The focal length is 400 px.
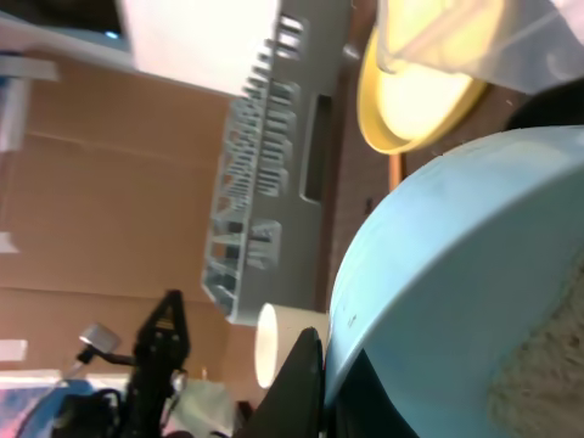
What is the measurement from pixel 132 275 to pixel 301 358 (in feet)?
3.539

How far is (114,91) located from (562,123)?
3.655 feet

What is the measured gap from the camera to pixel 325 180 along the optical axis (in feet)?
1.715

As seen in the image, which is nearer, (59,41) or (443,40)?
(443,40)

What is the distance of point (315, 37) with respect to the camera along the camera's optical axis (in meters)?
0.536

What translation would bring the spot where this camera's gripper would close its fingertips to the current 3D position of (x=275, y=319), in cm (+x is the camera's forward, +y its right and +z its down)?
(26.5, -2.1, 5.6)

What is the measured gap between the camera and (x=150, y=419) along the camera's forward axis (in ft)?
1.733

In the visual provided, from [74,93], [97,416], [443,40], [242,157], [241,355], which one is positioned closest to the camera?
[443,40]

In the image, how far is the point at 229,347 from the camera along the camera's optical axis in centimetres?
107.2

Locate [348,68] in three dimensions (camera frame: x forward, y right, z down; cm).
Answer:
(50.4, 7.4, -19.4)

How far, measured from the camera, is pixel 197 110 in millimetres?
1125

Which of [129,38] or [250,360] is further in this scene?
[129,38]

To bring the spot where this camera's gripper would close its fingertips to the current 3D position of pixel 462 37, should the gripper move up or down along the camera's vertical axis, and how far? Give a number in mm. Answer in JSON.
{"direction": "up", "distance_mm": 108}

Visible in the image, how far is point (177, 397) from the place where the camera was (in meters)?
0.553

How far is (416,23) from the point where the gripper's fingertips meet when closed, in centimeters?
14.8

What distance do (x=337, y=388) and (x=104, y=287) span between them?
1105 millimetres

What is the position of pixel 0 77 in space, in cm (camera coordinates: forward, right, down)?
(101.6, -71.1, -34.8)

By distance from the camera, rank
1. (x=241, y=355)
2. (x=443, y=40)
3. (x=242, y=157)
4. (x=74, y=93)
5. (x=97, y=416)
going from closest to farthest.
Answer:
(x=443, y=40), (x=97, y=416), (x=241, y=355), (x=242, y=157), (x=74, y=93)

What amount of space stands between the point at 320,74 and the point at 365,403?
525 millimetres

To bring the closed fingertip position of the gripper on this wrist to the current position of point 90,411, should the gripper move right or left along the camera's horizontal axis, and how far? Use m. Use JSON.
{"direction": "left", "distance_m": 0.260}

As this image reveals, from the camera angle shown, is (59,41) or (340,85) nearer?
(340,85)

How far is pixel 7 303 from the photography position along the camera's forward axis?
3.278ft

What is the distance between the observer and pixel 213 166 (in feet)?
3.706

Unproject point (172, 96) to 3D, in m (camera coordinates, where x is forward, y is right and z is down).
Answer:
(1.109, -0.327, -0.336)

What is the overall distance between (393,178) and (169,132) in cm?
88.8

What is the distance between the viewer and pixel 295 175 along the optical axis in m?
0.516

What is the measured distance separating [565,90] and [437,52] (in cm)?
5.6
